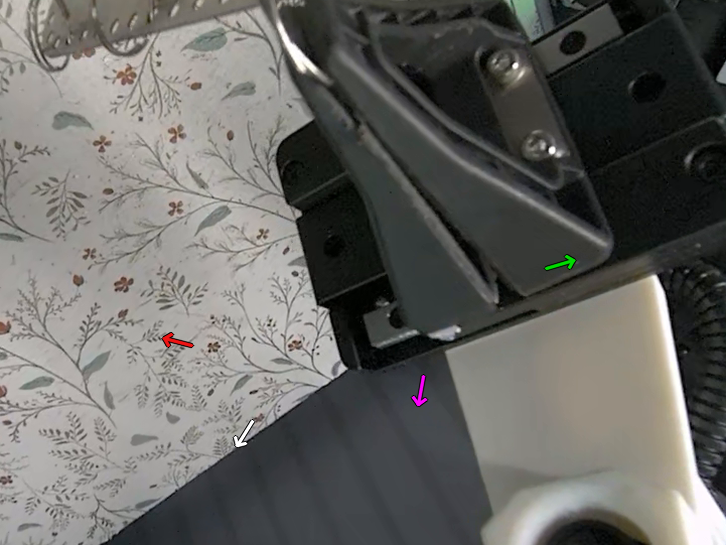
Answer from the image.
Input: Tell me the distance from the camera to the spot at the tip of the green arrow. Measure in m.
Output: 0.157
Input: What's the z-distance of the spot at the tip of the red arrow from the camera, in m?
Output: 0.595
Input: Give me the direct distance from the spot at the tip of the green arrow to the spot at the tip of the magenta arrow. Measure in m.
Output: 0.647
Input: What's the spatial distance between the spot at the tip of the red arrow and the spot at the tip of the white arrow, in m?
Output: 0.211
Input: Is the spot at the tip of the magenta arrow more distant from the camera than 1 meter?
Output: No.
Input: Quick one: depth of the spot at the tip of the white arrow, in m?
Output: 0.760
